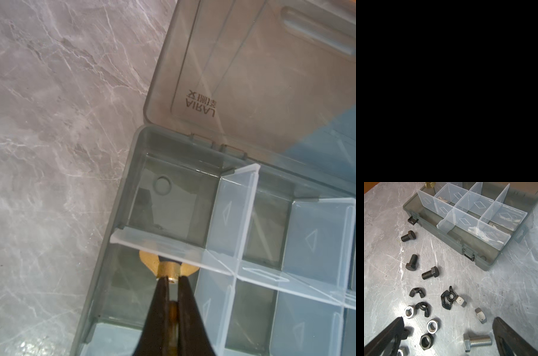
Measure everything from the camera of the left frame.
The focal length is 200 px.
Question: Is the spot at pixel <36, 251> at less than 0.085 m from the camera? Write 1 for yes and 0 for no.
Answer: 0

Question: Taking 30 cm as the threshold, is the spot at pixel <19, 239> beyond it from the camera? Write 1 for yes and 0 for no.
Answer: 0

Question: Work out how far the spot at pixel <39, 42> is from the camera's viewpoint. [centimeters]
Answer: ~16.1 cm

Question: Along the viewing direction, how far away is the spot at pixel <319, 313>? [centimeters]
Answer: ~13.5 cm

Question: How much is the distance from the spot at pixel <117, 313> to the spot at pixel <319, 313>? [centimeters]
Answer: ~14.0 cm

